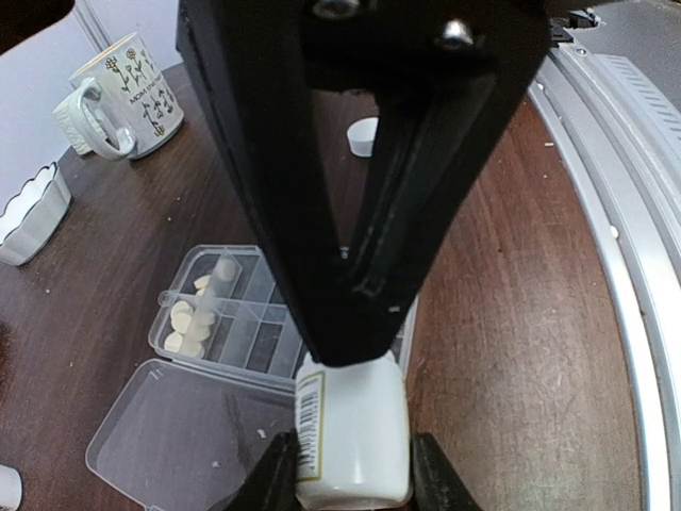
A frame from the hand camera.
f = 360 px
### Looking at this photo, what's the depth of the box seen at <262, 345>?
6.4 inches

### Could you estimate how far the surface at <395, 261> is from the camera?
2.5 inches

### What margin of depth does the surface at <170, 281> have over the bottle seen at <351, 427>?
5.0 inches

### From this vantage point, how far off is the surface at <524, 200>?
6.9 inches

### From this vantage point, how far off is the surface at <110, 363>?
7.1 inches

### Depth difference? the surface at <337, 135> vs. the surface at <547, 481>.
5.9 inches

